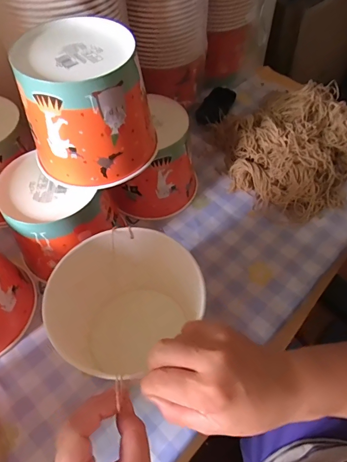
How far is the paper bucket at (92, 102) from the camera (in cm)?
42.6
